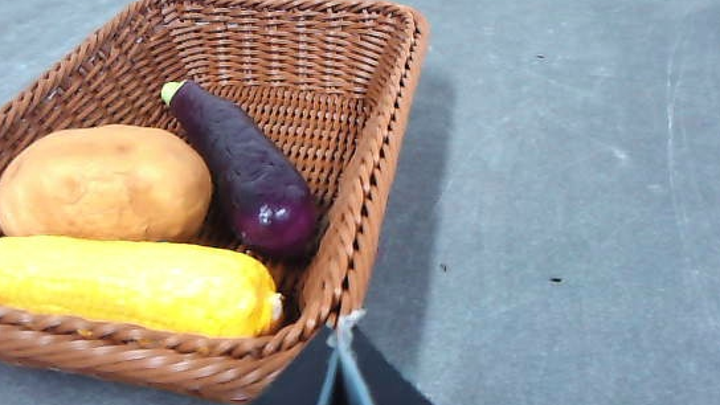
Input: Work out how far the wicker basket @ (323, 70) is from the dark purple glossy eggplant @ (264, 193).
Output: Approx. 6.8 inches
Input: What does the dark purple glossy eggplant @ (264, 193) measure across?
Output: Approx. 1.3 inches
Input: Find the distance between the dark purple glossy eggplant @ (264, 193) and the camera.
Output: Approx. 10.0 inches
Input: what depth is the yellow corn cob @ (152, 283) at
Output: Approx. 8.5 inches
